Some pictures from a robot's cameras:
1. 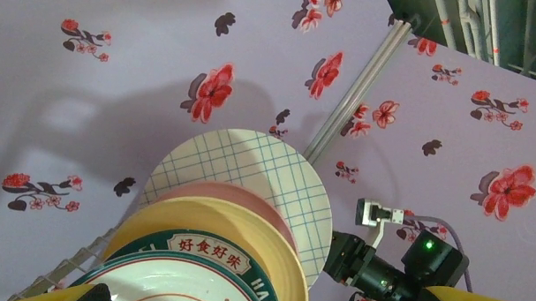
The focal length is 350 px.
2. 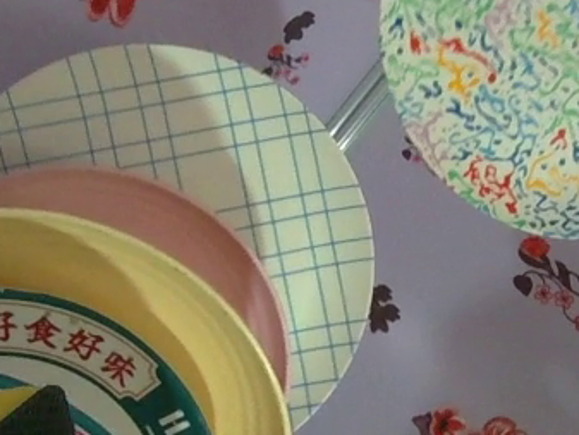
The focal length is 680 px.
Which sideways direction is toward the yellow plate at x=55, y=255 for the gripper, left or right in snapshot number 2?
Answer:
left
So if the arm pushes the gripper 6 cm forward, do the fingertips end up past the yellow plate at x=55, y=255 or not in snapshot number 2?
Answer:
no
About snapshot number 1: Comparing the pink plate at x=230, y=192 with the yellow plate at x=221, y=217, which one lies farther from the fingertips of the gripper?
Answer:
pink plate
